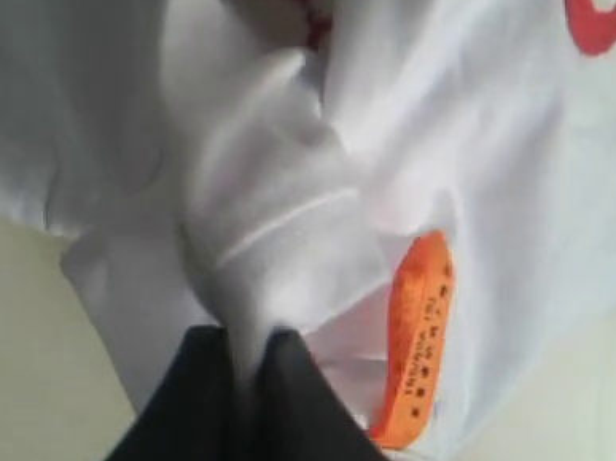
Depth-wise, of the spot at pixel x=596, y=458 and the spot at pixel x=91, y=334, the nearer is the spot at pixel x=91, y=334.
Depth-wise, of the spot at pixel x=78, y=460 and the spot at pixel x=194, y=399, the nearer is the spot at pixel x=194, y=399.
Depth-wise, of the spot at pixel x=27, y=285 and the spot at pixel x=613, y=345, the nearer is the spot at pixel x=27, y=285.
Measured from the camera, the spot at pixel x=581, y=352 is 343 mm away.
